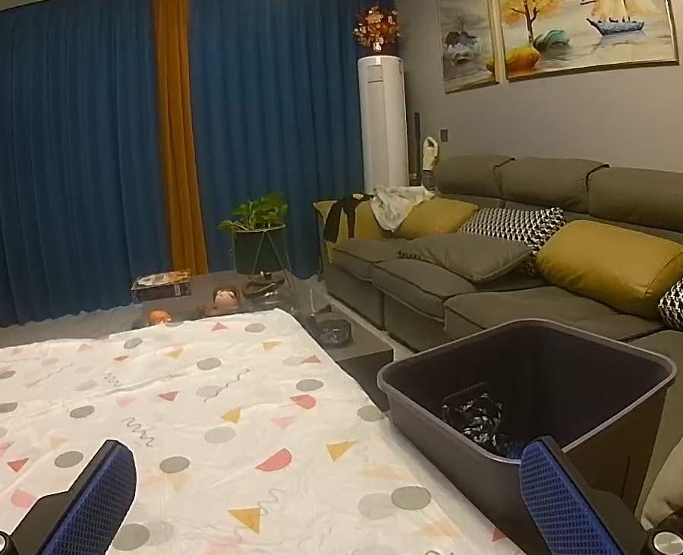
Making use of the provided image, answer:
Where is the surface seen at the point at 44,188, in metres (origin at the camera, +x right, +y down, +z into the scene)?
(-2.064, -0.667, 2.776)

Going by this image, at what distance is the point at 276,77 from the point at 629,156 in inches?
97.77

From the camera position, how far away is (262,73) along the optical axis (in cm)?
322.6

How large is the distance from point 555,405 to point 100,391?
0.553 meters

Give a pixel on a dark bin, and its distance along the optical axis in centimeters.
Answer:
(549,383), 50.0 centimeters

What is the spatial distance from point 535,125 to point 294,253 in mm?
1976

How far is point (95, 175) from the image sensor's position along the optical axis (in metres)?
2.910

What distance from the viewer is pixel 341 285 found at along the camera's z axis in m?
2.827

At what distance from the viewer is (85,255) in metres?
2.972

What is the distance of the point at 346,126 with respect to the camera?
11.637ft

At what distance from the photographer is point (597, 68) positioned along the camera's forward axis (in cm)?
188.9

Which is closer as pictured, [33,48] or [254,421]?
[254,421]

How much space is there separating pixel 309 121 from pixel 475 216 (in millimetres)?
1618

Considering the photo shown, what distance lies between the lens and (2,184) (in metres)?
2.639

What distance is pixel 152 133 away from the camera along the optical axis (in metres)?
3.015

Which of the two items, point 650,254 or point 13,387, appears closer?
point 13,387

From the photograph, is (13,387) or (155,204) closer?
(13,387)

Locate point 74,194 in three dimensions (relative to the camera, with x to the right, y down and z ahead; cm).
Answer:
(-185.1, -61.4, 287.3)
